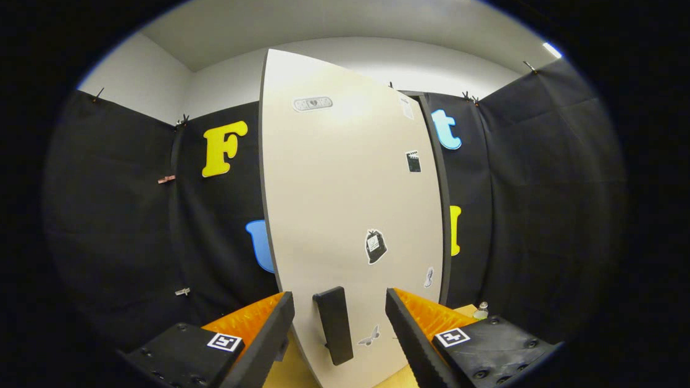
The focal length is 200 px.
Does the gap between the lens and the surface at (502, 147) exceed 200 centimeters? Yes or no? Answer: no
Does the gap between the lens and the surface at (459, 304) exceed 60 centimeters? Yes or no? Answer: yes
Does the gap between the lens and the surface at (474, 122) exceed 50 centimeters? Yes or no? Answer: yes
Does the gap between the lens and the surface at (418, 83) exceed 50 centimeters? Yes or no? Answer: yes
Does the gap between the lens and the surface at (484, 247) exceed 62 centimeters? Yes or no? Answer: yes
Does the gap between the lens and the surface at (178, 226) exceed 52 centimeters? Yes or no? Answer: yes
